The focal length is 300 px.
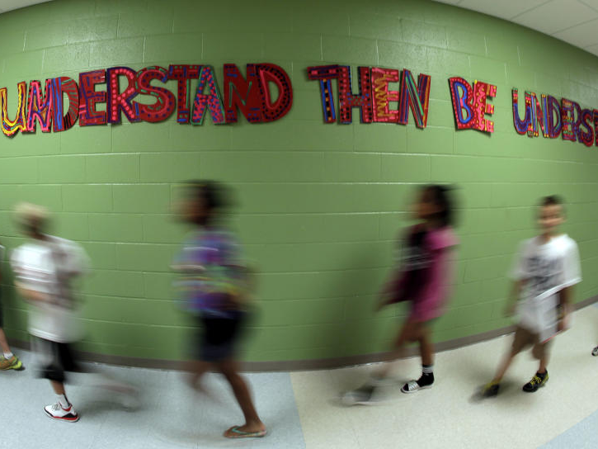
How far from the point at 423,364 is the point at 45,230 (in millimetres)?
2535

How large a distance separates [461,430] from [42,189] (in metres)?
3.32

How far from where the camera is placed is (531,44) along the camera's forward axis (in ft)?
10.1

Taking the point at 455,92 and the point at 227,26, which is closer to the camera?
the point at 227,26

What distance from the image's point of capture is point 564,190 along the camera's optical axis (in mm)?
3404

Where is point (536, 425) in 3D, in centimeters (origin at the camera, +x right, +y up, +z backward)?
(134, -116, -190)

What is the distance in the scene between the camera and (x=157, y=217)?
2.09m

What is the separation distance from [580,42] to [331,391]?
420 cm

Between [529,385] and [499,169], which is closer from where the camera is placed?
[529,385]

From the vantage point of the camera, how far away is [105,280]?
2153mm

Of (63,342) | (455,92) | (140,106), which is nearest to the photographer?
(63,342)

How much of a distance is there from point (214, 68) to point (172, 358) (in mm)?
2149

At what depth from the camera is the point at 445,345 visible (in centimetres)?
268

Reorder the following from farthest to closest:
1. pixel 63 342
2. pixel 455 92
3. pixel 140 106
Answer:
1. pixel 455 92
2. pixel 140 106
3. pixel 63 342

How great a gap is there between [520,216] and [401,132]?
59.2 inches

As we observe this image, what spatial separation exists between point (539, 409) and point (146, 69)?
134 inches

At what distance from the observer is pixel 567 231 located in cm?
353

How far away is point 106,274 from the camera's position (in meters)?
2.15

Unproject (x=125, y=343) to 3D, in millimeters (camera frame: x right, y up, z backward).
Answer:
(-1348, -920, -2169)

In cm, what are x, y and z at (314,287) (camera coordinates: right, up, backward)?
(10, -47, -227)

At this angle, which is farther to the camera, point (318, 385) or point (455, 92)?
point (455, 92)

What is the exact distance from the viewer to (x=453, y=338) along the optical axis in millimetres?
2719

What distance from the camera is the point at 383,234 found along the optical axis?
93.3 inches
